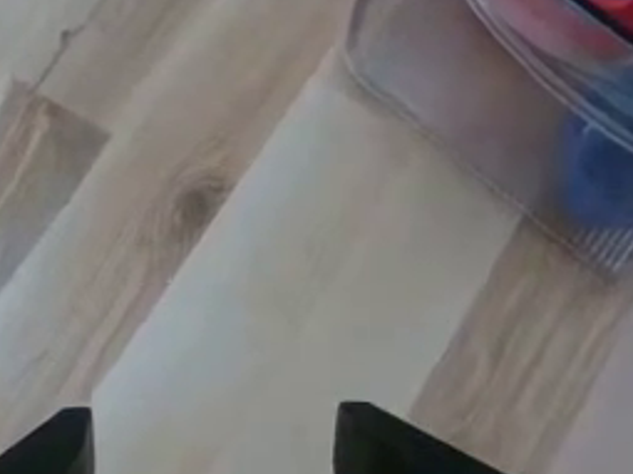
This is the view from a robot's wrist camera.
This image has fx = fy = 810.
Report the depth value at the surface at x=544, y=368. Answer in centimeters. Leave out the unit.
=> 28.1
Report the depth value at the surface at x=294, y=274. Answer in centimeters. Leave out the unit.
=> 27.1
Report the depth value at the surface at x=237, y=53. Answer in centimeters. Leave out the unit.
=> 29.0
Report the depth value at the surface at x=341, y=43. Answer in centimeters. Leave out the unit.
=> 30.1
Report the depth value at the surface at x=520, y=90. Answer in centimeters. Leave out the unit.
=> 31.0
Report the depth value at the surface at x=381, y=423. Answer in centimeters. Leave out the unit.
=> 10.2
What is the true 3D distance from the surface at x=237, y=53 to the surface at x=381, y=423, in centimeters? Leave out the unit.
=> 21.1
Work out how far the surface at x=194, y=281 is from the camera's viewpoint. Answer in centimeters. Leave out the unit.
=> 26.2
